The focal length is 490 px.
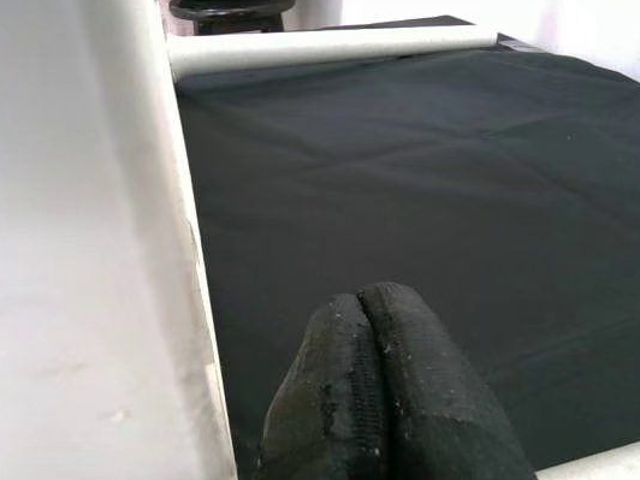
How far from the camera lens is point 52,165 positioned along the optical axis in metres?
0.061

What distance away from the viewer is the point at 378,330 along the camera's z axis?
0.249 feet

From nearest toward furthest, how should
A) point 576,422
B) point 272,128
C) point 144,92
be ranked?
point 144,92
point 576,422
point 272,128

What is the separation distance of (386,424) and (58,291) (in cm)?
4.7

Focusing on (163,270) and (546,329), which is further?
(546,329)

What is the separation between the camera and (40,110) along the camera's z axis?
58 millimetres

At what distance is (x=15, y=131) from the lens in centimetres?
5.9

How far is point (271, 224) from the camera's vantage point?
332mm

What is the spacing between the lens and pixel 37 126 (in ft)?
0.193

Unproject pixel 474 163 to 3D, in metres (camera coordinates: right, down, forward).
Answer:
(0.129, -0.064, 0.409)

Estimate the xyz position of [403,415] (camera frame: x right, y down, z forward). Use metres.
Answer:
(0.011, 0.022, 0.061)

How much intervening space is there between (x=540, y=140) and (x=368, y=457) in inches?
17.80

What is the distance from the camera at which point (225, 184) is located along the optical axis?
1.256ft

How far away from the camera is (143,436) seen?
72mm

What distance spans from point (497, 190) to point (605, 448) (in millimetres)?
215

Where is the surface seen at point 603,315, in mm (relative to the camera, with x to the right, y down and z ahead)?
(149, 40, 252)

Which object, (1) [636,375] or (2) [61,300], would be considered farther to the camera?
(1) [636,375]

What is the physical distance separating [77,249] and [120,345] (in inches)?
0.58

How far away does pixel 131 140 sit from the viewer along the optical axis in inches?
2.49

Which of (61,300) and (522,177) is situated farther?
(522,177)

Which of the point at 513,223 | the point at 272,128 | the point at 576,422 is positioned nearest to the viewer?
the point at 576,422

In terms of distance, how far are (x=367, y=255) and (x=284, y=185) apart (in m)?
0.109
